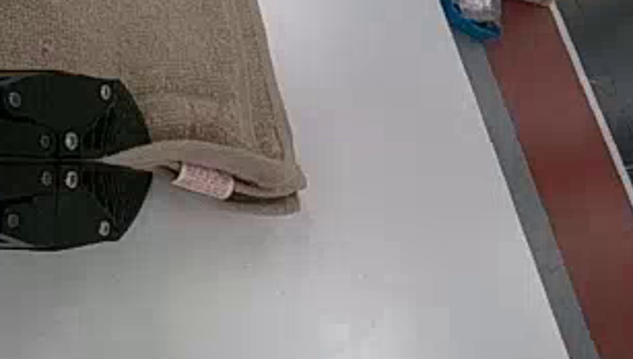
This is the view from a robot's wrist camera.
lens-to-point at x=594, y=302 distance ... 1.972m.
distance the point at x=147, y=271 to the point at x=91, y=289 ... 0.023m.
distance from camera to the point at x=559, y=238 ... 1.952m.
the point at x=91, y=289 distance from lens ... 0.183m.
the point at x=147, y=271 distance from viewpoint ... 0.197m.
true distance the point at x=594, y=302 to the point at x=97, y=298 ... 2.248m.
